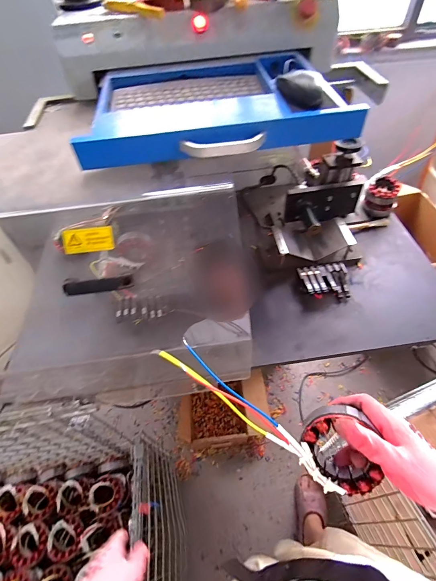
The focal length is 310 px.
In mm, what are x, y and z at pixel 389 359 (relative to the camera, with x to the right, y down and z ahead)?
(786, 315, 1420)

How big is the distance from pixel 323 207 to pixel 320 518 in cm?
101.8

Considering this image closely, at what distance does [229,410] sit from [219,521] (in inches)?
15.23

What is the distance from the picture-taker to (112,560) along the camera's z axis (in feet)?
1.330

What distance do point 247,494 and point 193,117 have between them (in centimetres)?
125.4

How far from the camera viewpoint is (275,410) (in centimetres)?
133.1

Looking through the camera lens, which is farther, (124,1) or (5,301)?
(5,301)

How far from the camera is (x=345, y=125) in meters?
0.527

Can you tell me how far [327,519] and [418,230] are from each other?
1235 mm

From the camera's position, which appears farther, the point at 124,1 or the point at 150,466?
the point at 150,466

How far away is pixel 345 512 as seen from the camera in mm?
1038

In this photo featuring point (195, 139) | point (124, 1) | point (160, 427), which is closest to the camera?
point (195, 139)

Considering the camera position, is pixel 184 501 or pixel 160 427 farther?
pixel 160 427

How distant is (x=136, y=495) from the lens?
786 mm

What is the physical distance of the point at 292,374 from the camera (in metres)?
1.422

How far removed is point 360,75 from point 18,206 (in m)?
0.789

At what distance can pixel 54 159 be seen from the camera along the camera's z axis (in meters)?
0.572

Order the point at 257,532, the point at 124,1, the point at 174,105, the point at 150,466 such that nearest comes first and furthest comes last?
1. the point at 174,105
2. the point at 124,1
3. the point at 150,466
4. the point at 257,532

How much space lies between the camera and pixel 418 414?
3.852ft

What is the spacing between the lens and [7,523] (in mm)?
820

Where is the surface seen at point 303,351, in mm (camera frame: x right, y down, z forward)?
(175, 125, 635)

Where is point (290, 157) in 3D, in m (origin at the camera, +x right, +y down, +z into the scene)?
(0.213, -0.392, 0.914)

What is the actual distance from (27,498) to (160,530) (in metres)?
0.371
